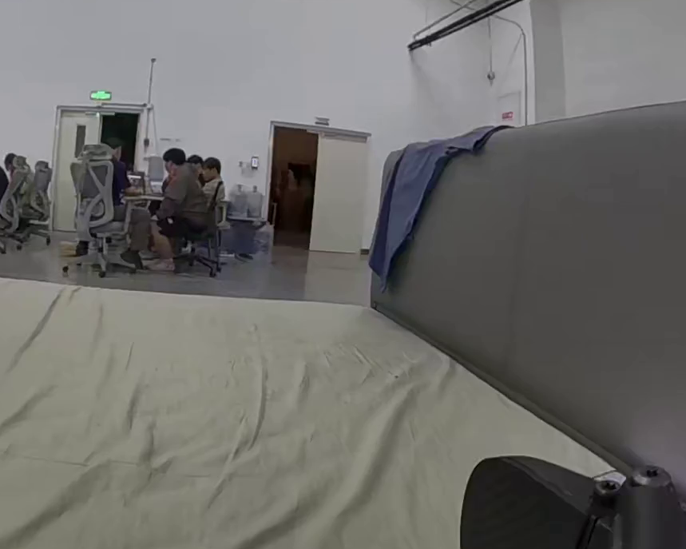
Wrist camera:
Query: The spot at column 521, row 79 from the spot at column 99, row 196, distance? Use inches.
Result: 280.7 in
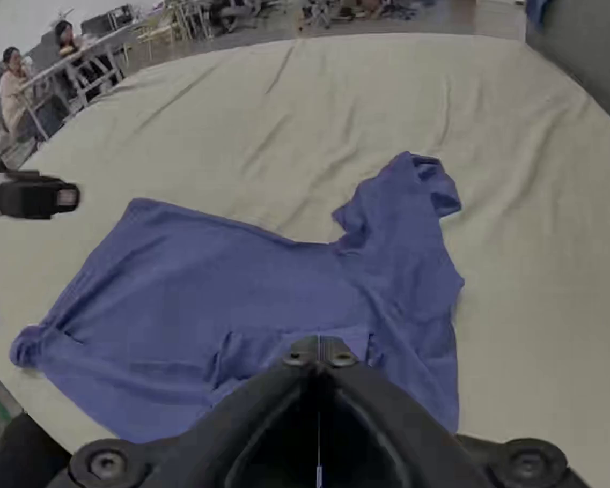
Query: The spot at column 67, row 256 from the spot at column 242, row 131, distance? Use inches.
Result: 17.1 in
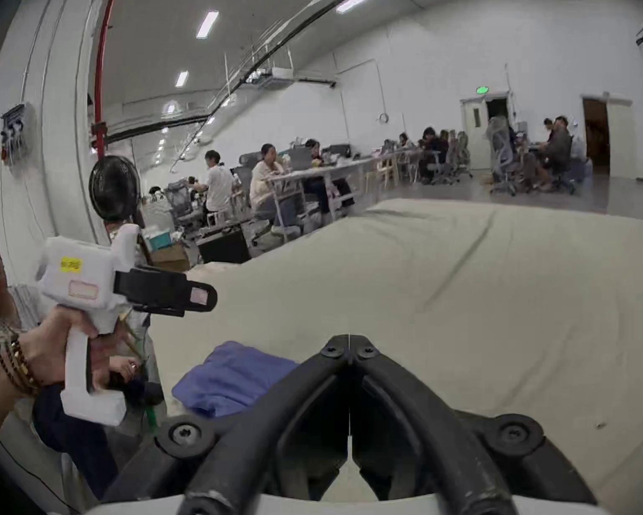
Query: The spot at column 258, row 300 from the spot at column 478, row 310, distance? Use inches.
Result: 21.9 in
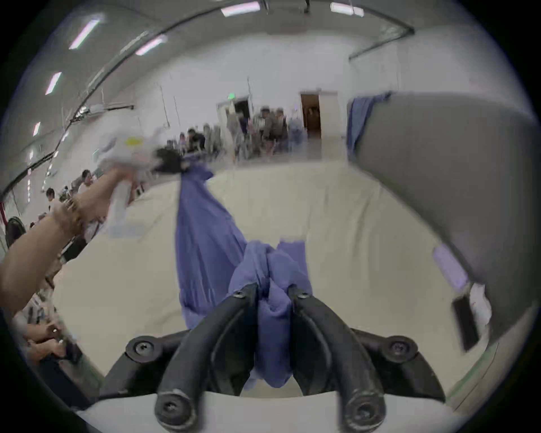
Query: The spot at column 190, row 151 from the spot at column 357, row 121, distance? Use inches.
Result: 188.7 in
